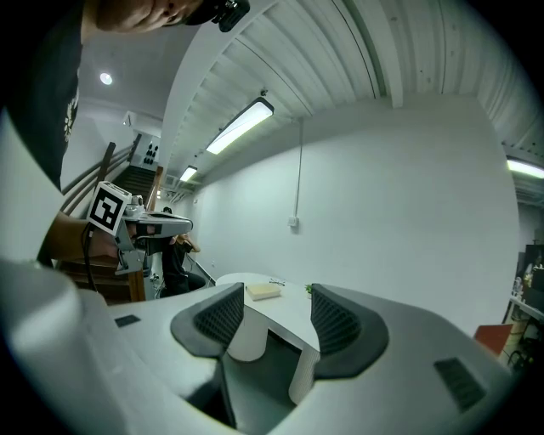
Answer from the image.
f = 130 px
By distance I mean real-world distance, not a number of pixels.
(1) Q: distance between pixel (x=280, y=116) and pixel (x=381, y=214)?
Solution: 1581 millimeters
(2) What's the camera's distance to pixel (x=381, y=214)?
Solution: 752 millimeters
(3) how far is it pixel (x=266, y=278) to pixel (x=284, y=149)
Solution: 1491 millimeters
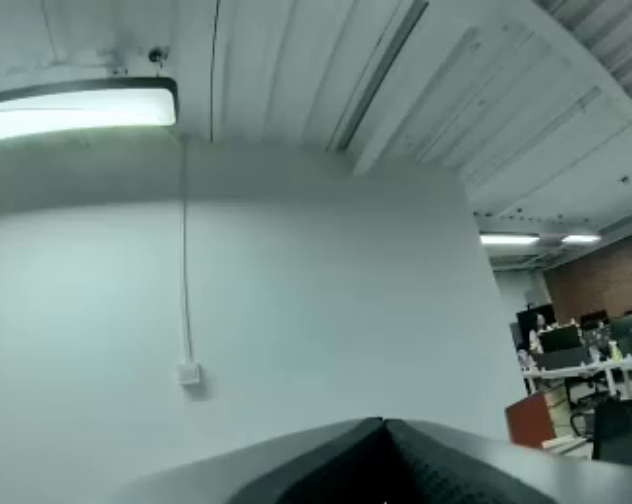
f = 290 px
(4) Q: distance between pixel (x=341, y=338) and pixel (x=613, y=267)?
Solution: 6547 millimeters
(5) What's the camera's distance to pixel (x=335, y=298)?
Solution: 1532 millimeters
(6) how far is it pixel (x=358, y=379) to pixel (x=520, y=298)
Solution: 5123 millimeters
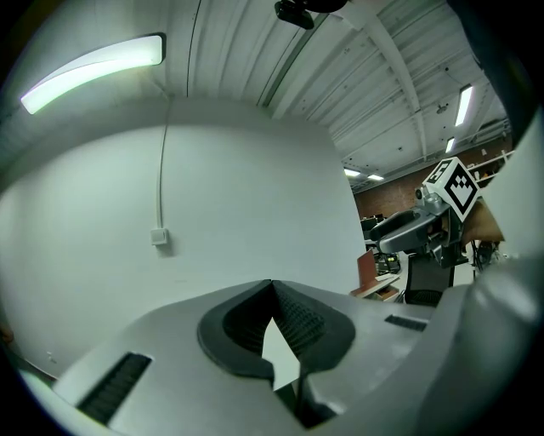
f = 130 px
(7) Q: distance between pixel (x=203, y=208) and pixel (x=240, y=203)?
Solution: 241 millimeters
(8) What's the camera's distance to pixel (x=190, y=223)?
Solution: 694 millimeters
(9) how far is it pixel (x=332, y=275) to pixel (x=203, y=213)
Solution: 1221 millimeters
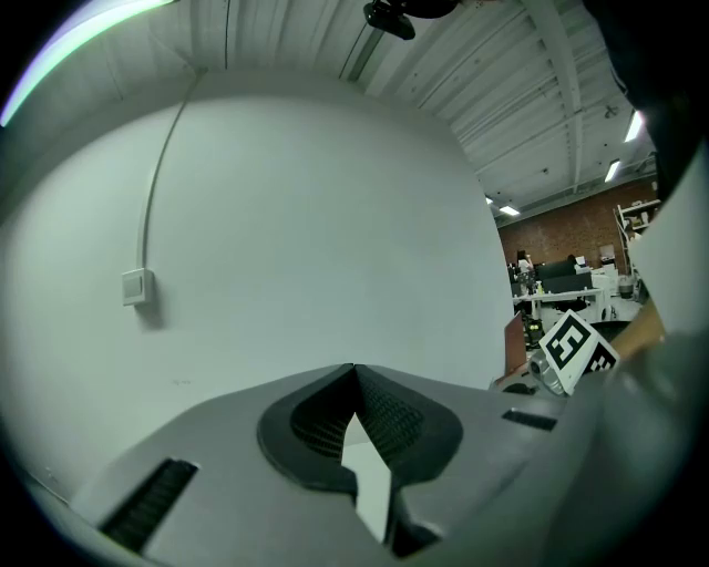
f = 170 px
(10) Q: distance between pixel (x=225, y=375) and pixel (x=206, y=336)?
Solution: 116 millimeters
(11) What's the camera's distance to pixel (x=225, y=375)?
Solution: 344 millimeters
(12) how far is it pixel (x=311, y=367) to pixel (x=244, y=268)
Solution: 331 millimeters
